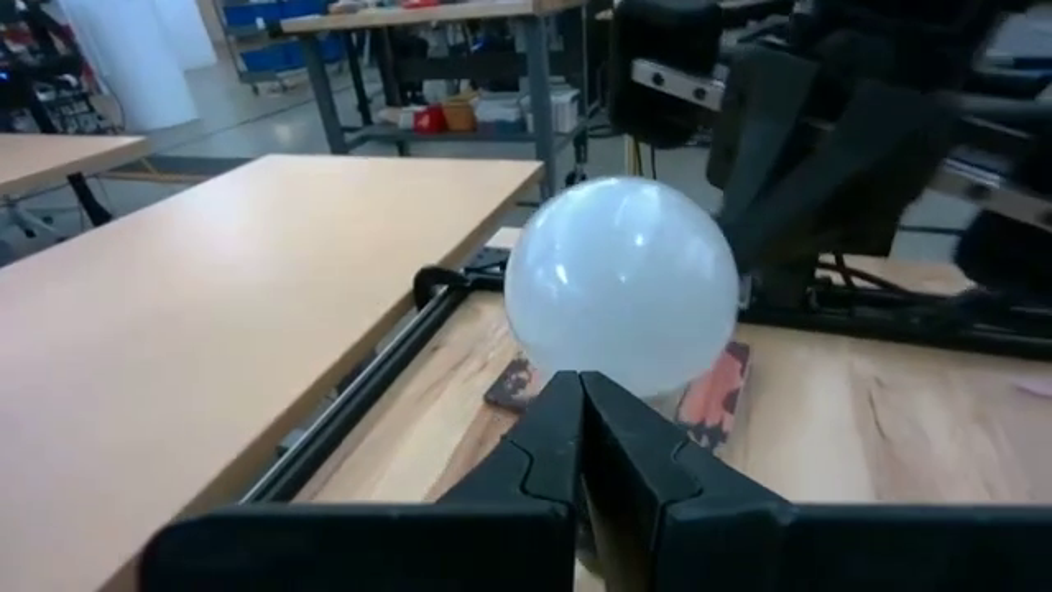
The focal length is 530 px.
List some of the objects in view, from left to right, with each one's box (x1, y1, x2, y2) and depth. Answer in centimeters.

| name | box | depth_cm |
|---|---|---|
| blue storage rack | [214, 0, 344, 92] | 525.4 |
| red container | [413, 105, 445, 133] | 272.2 |
| white balloon | [505, 178, 738, 398] | 11.7 |

